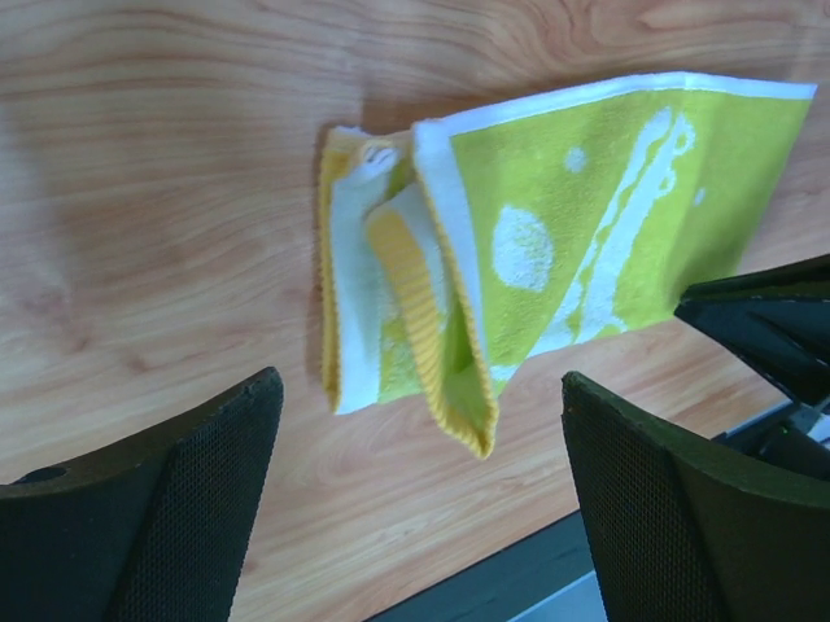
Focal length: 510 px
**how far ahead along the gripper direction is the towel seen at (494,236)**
7 cm.

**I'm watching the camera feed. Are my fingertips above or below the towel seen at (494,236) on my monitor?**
Below.

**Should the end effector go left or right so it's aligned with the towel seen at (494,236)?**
Right.

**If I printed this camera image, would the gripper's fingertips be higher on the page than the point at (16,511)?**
Yes.

